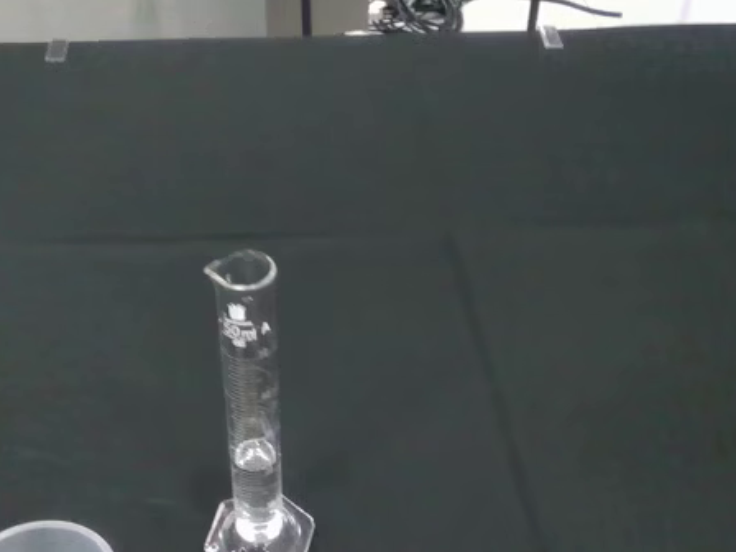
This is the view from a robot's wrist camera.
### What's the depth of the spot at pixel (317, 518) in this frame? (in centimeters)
57.1 cm

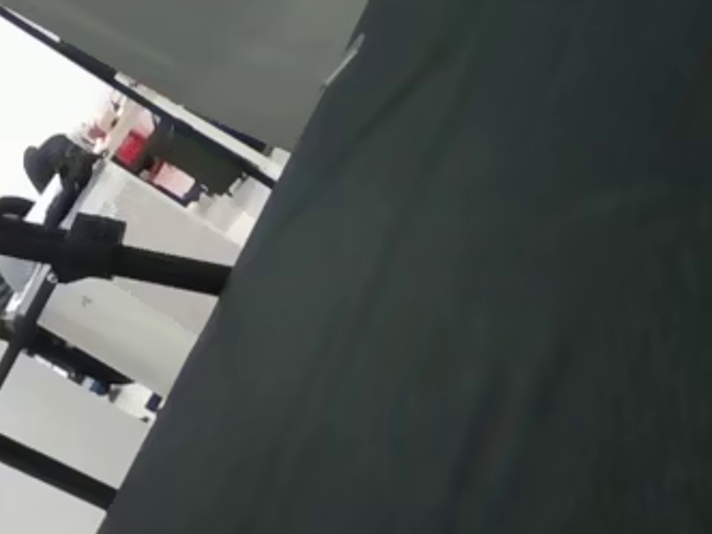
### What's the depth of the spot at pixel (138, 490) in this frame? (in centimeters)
59.2 cm

